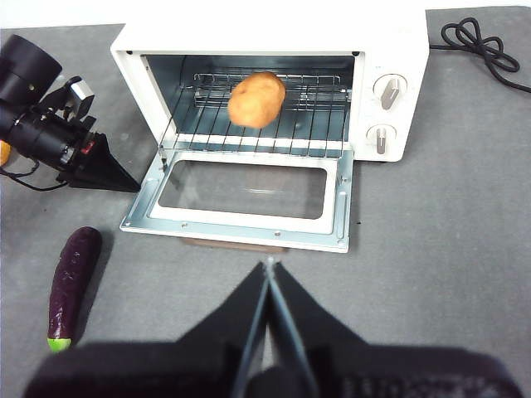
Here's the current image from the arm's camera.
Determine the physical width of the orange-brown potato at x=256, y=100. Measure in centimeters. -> 6.9 cm.
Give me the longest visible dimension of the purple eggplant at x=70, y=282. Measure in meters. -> 0.153 m.
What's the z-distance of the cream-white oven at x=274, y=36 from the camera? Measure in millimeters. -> 420 mm.
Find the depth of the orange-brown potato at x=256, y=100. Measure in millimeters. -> 477 mm.
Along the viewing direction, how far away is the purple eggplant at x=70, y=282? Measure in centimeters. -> 45.0 cm.
